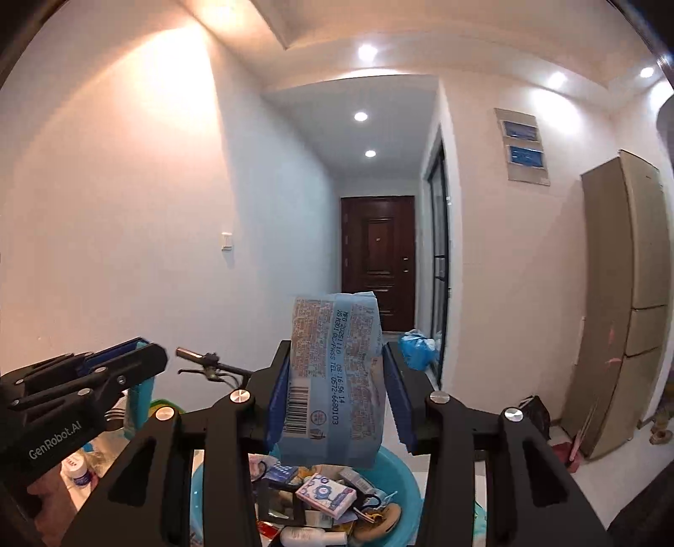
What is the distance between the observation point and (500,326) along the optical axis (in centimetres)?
122.9

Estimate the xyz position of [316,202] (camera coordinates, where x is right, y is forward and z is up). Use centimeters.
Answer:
(-22.3, 282.8, 88.8)

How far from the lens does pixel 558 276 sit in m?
1.113

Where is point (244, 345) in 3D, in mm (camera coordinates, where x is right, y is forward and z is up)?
(-556, 1469, -392)

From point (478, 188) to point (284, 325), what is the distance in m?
1.706

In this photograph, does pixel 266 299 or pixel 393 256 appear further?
pixel 393 256

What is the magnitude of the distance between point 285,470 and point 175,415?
14.43 inches

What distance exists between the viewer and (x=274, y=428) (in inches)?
2.86

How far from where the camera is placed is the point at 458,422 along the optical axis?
0.205ft

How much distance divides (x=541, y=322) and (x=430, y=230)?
1.914 metres

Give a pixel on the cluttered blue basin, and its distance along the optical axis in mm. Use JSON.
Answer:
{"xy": [404, 475], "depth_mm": 304}

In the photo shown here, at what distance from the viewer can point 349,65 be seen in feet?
4.162

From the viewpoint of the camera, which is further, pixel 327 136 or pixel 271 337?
pixel 327 136

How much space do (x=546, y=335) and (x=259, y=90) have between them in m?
2.478

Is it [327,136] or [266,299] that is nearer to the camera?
[266,299]

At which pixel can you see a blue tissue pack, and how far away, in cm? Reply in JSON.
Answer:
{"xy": [334, 378], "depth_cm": 10.1}

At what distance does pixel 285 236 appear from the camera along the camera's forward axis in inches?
81.13

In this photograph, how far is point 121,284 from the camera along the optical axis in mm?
664

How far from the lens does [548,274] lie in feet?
3.717
